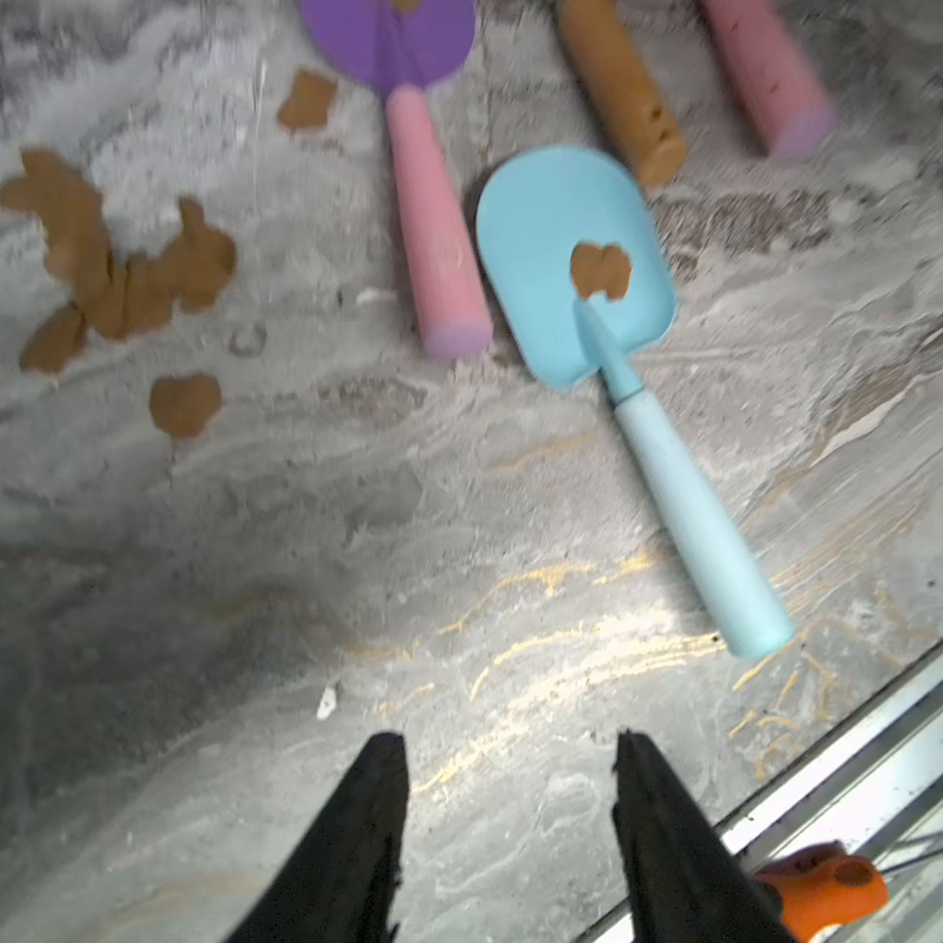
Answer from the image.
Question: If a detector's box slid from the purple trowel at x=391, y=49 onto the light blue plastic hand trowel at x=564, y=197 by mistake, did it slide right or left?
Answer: right

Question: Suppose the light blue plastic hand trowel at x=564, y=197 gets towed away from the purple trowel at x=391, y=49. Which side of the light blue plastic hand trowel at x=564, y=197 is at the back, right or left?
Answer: left

